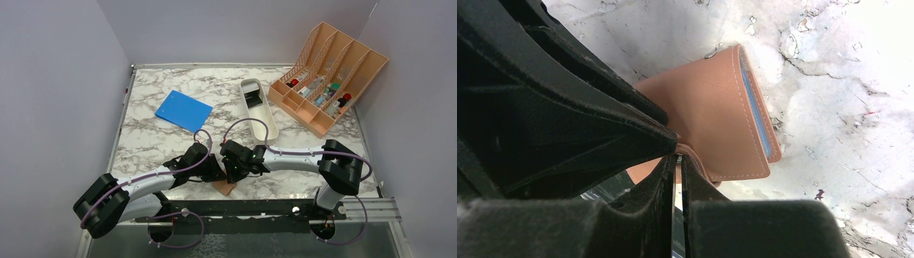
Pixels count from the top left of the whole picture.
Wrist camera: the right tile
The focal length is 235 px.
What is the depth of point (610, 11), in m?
0.139
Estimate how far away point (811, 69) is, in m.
0.117
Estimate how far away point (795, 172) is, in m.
0.147
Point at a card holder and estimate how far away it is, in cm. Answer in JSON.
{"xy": [716, 118], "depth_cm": 12.8}
